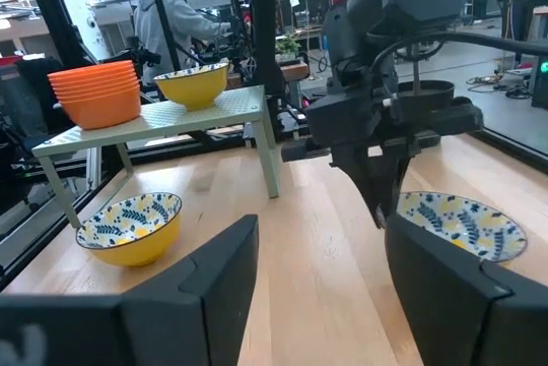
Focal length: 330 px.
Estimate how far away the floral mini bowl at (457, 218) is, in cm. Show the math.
Physical size: about 13.9 cm
Edges: (407, 192), (522, 251)
Size in pixels = sqrt((522 - 407)^2 + (251 - 192)^2) = 129 px
Depth = focal length * physical size / size in pixels = 330 * 13.9 / 129 = 35.6 cm
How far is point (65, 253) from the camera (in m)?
0.497
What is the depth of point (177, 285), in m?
0.061
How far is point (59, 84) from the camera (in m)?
0.498
